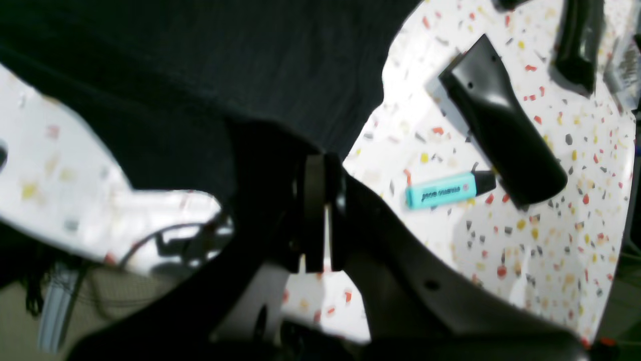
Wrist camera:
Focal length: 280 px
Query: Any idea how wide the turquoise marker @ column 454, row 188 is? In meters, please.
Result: 0.025m.
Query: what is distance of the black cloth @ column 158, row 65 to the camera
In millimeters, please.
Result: 192mm.
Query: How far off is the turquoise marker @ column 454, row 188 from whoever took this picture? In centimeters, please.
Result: 27.2cm.
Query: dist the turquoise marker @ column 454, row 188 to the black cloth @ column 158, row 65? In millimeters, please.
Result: 274mm.
